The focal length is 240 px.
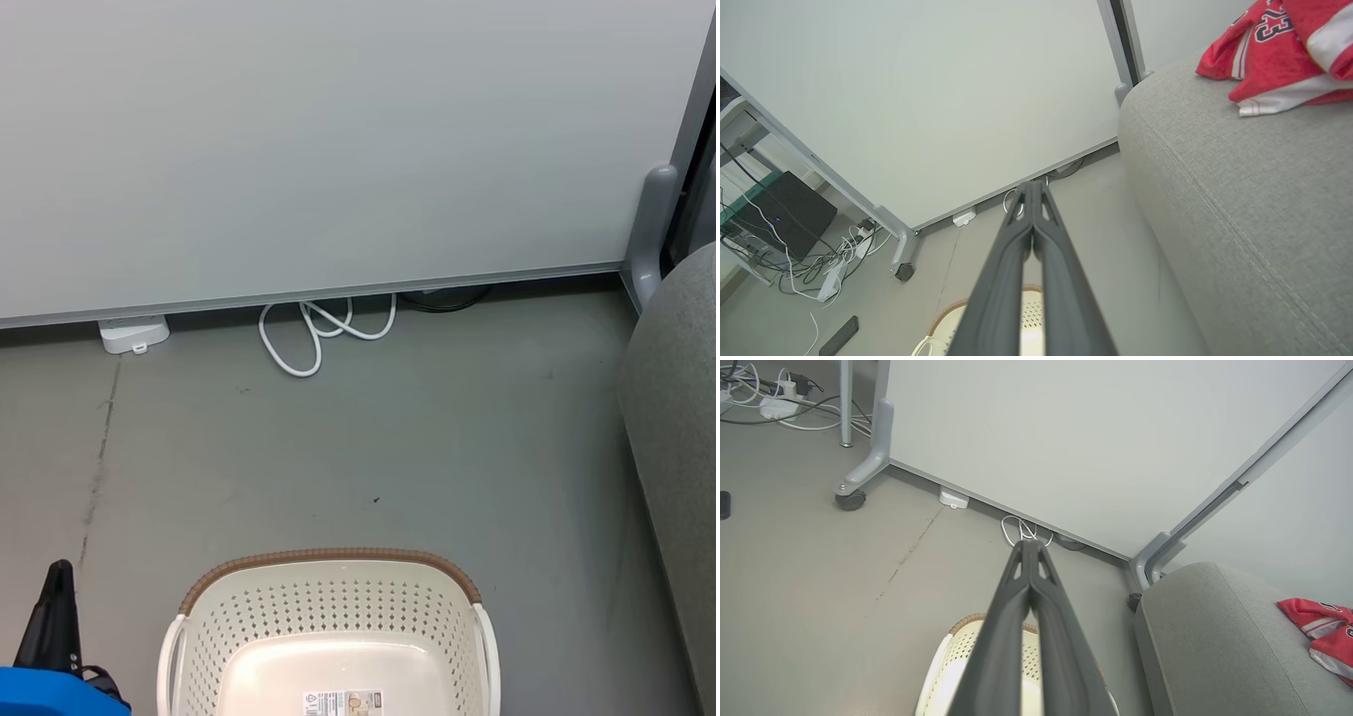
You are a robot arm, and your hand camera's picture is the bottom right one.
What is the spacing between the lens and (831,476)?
65.9 cm

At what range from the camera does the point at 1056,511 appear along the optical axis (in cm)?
80.4

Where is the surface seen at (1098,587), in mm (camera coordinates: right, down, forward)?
(211, 198, 834)

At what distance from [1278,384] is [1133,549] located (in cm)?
59.4

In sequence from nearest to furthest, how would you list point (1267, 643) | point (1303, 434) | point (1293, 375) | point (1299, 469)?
point (1267, 643) < point (1293, 375) < point (1303, 434) < point (1299, 469)

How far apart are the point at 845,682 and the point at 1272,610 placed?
0.811m

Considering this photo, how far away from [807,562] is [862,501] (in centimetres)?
20.1

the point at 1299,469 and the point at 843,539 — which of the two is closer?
the point at 843,539

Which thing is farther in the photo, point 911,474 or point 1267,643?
point 911,474

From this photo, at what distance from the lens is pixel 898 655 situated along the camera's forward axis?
442 millimetres

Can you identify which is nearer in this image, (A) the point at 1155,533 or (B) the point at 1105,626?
(B) the point at 1105,626

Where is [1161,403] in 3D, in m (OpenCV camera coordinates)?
(0.306, -0.314, 0.585)

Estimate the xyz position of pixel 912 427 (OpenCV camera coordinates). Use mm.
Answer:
(-343, -286, 650)

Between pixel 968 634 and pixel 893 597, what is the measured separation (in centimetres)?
21.7

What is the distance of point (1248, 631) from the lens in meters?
0.436

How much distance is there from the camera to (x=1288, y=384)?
0.536 meters

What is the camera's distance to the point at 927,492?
78.7 centimetres

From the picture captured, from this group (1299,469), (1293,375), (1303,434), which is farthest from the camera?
(1299,469)

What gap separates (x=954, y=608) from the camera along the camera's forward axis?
557 millimetres

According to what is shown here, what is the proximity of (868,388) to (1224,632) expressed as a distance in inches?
61.83

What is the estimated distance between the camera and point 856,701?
37.0 centimetres

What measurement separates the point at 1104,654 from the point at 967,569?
0.439 metres

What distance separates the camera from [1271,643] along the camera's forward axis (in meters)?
0.406
